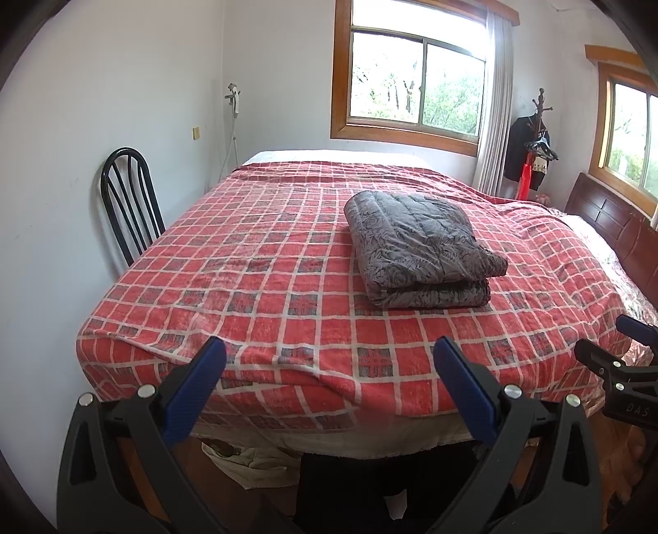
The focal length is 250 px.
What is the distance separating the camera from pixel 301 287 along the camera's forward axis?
1.071 ft

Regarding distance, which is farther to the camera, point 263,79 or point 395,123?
point 395,123

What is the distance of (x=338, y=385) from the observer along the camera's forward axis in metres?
0.209

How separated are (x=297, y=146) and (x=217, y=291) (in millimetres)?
1945

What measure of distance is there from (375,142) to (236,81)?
1.324 meters

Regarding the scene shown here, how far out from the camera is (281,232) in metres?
0.466

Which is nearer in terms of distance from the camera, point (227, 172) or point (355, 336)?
point (355, 336)

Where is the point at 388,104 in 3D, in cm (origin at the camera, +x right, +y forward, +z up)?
(51.6, 185.2, 147.1)

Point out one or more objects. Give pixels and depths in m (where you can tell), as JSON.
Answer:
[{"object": "window", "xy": [411, 82]}, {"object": "headboard", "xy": [617, 230]}, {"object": "red checked bedspread", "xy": [263, 288], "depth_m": 0.325}]

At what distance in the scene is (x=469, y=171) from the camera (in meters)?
2.054

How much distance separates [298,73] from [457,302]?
212.6cm

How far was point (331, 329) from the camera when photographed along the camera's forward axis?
268 millimetres

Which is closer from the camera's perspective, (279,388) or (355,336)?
(279,388)

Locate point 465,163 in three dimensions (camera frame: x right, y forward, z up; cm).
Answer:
(128.6, 201.4, 102.3)

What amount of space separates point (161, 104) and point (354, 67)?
5.115ft

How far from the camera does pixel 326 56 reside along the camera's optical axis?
4.919 ft

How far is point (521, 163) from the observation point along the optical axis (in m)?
1.794

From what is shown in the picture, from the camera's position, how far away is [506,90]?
1422mm
